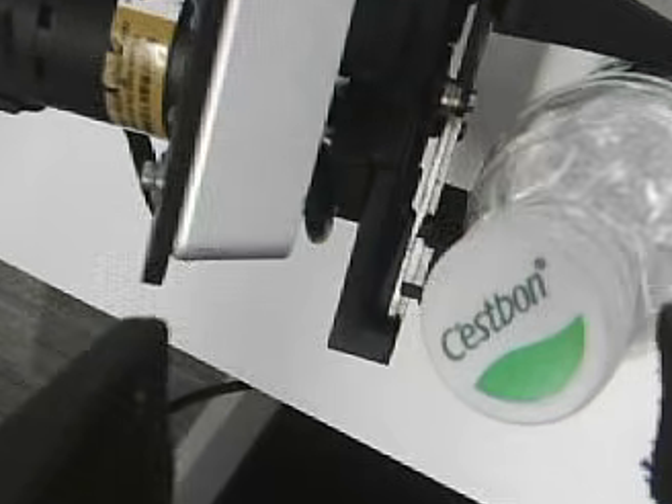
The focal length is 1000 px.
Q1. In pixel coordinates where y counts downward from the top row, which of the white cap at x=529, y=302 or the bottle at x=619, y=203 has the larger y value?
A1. The white cap

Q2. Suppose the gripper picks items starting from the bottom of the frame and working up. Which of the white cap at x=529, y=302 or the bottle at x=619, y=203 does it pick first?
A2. The white cap

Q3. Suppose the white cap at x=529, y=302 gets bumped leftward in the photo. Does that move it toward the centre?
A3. Yes

